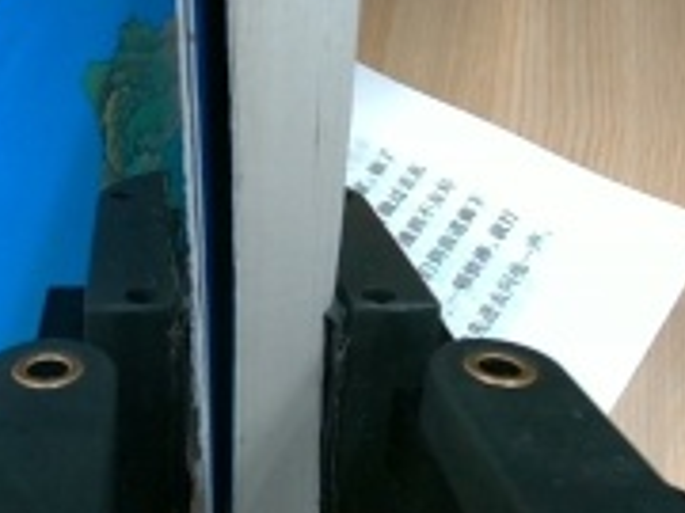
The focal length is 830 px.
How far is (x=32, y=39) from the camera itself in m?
0.18

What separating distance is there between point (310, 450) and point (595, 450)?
2.9cm

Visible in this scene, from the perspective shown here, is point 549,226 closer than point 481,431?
No

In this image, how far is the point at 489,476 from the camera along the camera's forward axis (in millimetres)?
67

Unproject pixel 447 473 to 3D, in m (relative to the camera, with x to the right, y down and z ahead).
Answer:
(0.009, 0.019, 0.075)

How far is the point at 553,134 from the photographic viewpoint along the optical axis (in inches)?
8.28

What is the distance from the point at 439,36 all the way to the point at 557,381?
0.529 feet

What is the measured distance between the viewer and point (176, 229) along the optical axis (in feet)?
0.33

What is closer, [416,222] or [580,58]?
[416,222]

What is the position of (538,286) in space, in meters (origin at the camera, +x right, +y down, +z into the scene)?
(0.038, 0.006, 0.180)

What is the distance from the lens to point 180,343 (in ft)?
0.28

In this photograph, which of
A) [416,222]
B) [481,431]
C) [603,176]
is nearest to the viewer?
[481,431]

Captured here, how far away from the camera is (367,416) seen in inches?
3.42

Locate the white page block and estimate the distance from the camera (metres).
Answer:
[291,191], 0.076 metres

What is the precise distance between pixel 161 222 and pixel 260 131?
33 mm

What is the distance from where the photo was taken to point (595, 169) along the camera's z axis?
20.5 cm

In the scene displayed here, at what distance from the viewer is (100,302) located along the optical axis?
0.08 meters

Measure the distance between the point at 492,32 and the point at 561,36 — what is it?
17 mm
